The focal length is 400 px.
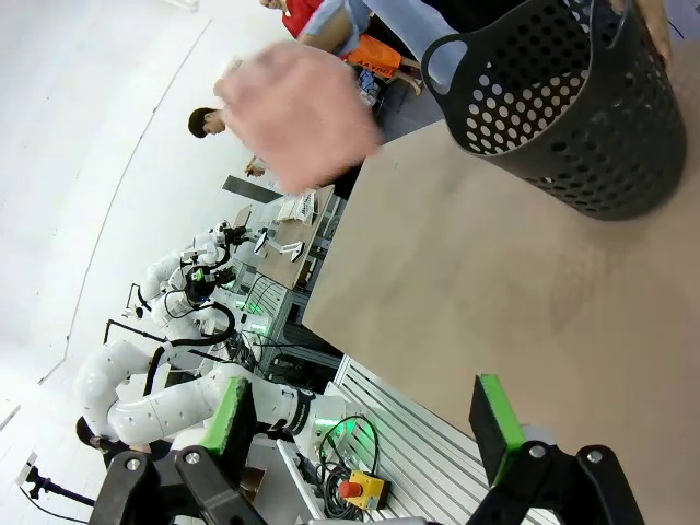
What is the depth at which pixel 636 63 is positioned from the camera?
0.221 metres

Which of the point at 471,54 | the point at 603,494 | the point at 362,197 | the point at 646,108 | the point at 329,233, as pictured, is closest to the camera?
the point at 603,494

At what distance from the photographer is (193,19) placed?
339.0 centimetres

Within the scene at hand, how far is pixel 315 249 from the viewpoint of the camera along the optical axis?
84.37 inches

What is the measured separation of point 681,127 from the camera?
0.287 m

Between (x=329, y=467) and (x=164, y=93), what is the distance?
12.627 feet

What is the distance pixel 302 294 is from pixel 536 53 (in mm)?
1790

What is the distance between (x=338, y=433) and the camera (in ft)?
3.266

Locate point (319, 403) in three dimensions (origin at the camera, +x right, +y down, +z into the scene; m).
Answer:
(-0.091, 0.360, 1.017)

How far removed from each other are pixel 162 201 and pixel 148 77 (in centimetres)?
133.2

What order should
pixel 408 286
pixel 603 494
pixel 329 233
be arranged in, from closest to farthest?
pixel 603 494, pixel 408 286, pixel 329 233

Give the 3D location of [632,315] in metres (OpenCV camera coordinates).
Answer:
(0.294, 0.049, 0.340)

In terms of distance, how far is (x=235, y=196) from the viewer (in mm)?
3883

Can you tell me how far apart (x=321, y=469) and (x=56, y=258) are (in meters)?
3.703

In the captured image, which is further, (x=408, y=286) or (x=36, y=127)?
(x=36, y=127)

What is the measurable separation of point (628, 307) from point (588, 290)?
6.0 centimetres

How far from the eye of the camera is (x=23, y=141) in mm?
2847

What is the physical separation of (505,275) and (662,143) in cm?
30.0

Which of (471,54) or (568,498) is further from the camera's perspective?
(471,54)

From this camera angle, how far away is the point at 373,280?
0.896 meters

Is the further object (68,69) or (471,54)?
(68,69)

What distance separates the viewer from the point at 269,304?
229.4 cm

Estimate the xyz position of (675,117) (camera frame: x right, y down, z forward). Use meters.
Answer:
(0.312, -0.147, 0.269)
